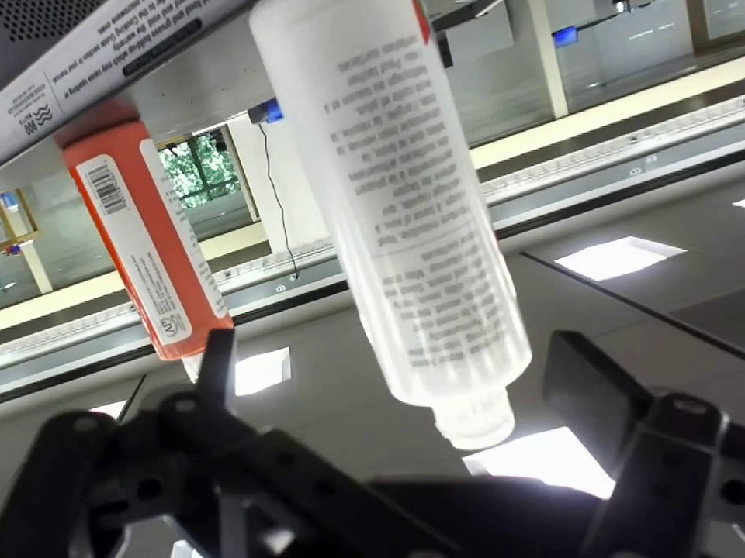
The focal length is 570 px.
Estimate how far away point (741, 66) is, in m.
4.625
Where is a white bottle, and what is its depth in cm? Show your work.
Pixel: (405, 209)
Edge pixels: (333, 240), (479, 185)
Size in the image = sqrt((479 - 333)^2 + (240 - 185)^2) = 156 px
True size: about 4.7 cm
Distance from the camera = focal length * true size / size in the image = 570 * 4.7 / 156 = 17.2 cm
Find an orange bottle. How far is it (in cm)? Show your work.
Pixel: (144, 240)
Edge pixels: (112, 260), (190, 225)
Size in the image = sqrt((190 - 112)^2 + (260 - 225)^2) = 85 px
True size: about 4.9 cm
Distance from the camera = focal length * true size / size in the image = 570 * 4.9 / 85 = 32.9 cm
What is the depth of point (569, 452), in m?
2.158
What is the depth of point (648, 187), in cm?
439.5
